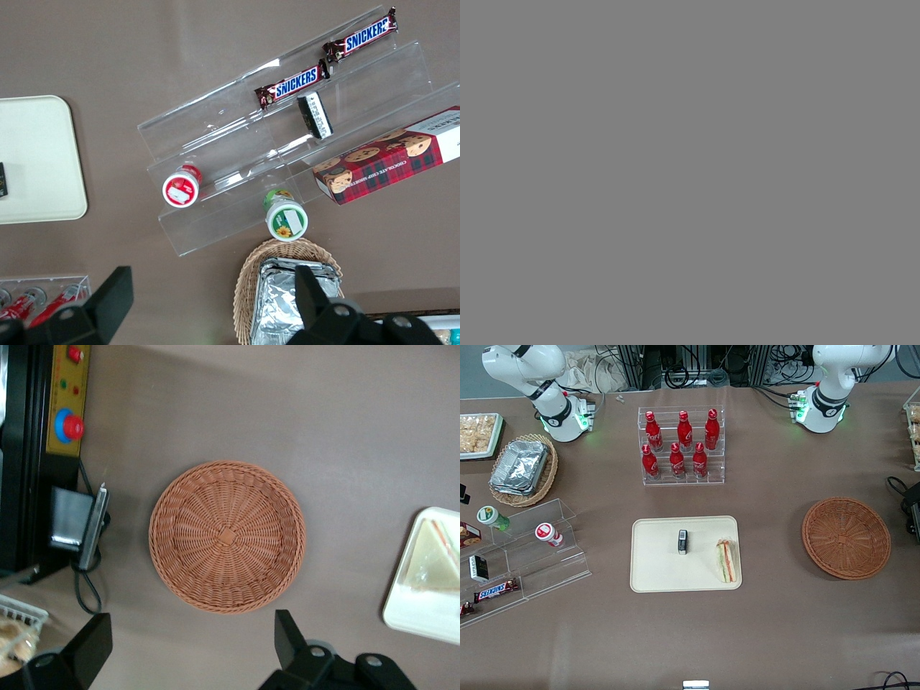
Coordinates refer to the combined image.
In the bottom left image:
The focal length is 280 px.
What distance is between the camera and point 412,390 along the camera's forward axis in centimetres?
52.9

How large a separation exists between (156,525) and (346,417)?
16.51 inches

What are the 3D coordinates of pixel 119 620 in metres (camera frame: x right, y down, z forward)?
(-0.249, 0.220, 0.615)

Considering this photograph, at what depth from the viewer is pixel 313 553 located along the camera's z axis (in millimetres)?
581

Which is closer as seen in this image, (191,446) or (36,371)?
(36,371)

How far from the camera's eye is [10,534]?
1.398 ft

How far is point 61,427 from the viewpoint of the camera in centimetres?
47.2

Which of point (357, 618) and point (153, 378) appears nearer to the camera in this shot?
point (153, 378)

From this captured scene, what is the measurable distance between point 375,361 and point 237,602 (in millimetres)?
533

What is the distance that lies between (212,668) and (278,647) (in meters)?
0.56

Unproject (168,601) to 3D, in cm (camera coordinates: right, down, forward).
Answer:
(-14.0, 17.5, 60.5)

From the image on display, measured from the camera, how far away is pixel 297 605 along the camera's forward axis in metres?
0.60

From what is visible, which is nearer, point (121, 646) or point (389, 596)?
point (389, 596)

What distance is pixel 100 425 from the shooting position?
55.2cm

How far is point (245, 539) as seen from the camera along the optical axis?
1.837ft

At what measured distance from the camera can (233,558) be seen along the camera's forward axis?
0.57m

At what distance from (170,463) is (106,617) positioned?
0.45m

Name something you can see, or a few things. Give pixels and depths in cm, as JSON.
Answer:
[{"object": "reddish-brown basket", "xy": [226, 536], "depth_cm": 55.9}, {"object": "yellow control box", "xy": [67, 417], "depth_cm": 48.0}, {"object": "sandwich", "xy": [433, 561], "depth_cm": 57.0}, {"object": "tray", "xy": [424, 621], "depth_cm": 59.6}]
